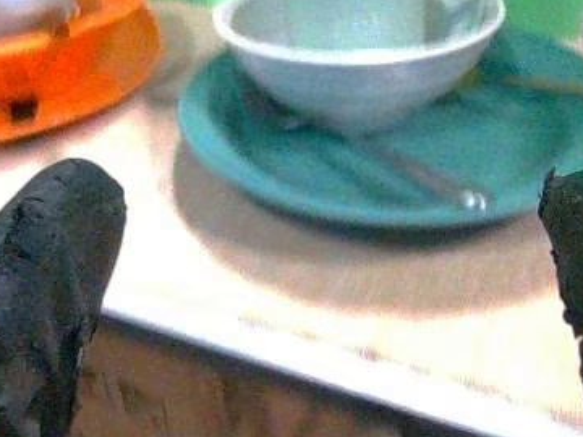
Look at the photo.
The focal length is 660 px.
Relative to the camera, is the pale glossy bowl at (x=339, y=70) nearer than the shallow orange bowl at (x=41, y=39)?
Yes.
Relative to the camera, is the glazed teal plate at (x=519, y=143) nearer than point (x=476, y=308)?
No.
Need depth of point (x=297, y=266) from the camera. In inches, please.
About 10.4 in.
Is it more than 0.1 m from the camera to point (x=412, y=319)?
Yes.
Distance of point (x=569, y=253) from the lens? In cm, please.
About 9.2 cm.
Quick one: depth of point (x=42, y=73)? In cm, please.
About 35.9 cm.
